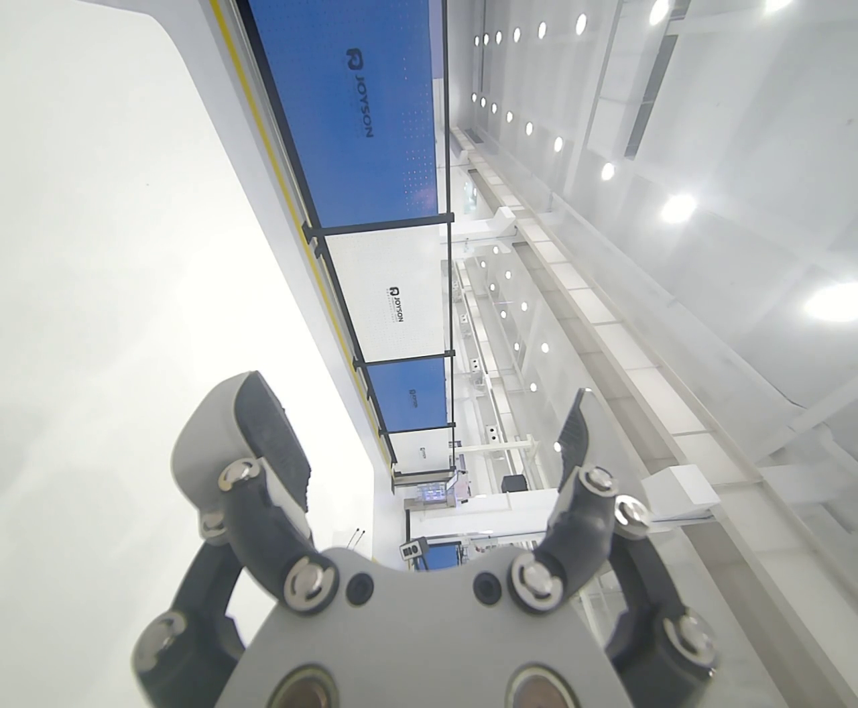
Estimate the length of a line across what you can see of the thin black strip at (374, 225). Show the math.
Physical span ≈ 101.2 cm
Endpoints: (307, 234), (454, 216)
Span in the image = sqrt((454 - 307)^2 + (234 - 216)^2) = 148 px
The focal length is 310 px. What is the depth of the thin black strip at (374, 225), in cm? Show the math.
Distance from the camera = focal length * physical span / span in the image = 310 * 101.2 / 148 = 212.0 cm
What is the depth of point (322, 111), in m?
1.784
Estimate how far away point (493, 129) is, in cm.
597.0
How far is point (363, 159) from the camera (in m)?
1.940
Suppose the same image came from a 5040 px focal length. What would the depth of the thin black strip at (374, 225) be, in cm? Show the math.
Distance from the camera = focal length * physical span / span in the image = 5040 * 101.2 / 148 = 3446.3 cm
